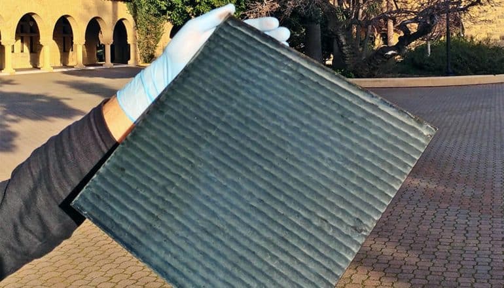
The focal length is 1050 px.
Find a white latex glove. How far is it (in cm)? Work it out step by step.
Pixel: (182, 57)
Endpoints: (118, 99), (271, 17)
Size in pixels = √((271 − 118)² + (99 − 17)²) = 174 px
Actual size ≈ 23.0 cm
Depth = focal length × actual size / size in pixels = 1050 × 23.0 / 174 = 138.8 cm
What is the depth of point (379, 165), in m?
1.322
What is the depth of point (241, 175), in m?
1.321
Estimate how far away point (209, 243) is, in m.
1.315
